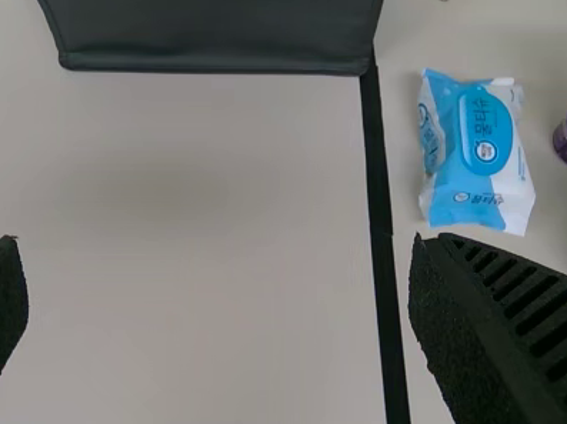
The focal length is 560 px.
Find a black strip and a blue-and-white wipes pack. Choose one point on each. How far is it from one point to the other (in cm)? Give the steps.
Black strip: at (382, 190), depth ~ 49.2 cm
Blue-and-white wipes pack: at (477, 183), depth ~ 44.0 cm
Difference in the image plane ~ 6.4 cm
Depth difference = 49.2 - 44.0 = 5.2 cm
Straight-line distance = sqrt(difference in the image plane**2 + depth difference**2) = sqrt(6.4**2 + 5.2**2) = 8.2 cm
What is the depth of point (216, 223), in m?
0.48
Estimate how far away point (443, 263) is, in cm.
10.0
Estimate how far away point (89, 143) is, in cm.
50.8
